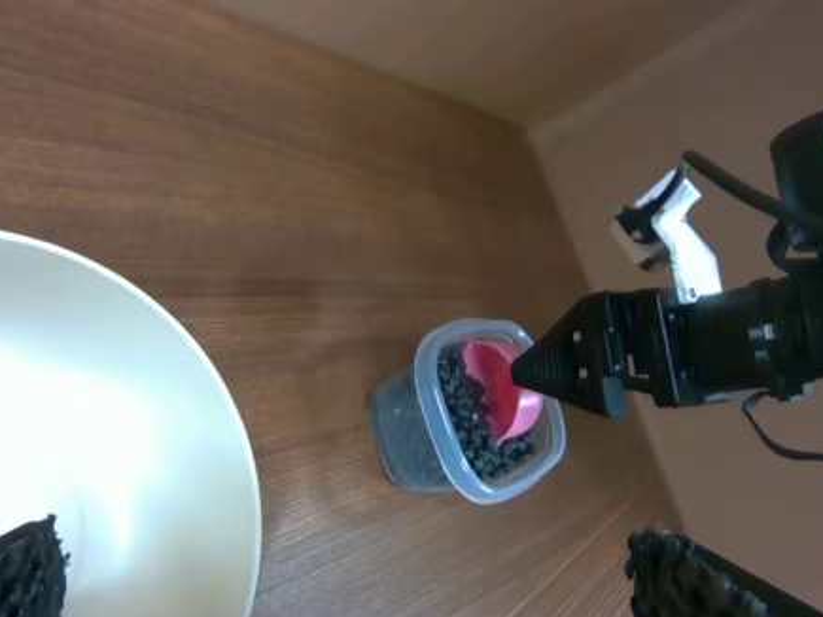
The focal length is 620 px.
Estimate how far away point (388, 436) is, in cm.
41.3
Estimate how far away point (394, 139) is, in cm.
59.4
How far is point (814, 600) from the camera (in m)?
0.696
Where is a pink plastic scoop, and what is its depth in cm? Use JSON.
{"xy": [515, 404], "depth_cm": 42.6}
